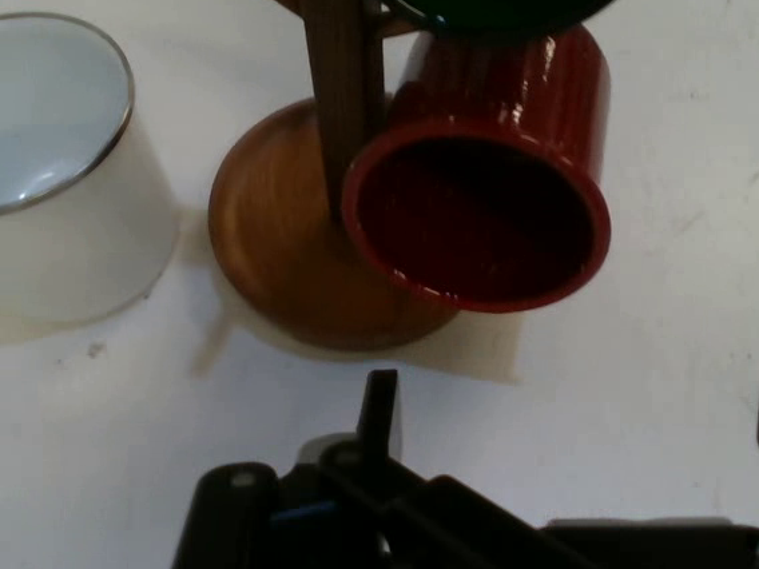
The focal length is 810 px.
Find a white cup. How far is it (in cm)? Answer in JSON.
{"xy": [67, 174], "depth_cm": 31.8}
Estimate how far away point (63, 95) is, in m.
0.335
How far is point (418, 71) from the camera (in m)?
0.295
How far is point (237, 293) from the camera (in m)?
0.397
